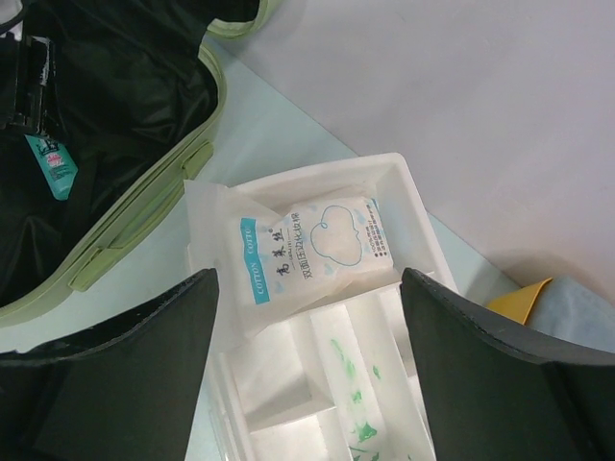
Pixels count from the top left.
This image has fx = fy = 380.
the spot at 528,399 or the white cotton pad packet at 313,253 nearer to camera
the spot at 528,399
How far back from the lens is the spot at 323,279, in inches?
10.3 in
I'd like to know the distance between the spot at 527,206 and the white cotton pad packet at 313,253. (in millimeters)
387 mm
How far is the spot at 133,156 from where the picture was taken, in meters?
0.464 m
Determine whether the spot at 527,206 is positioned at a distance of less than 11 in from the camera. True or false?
false
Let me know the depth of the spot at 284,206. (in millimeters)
274 mm
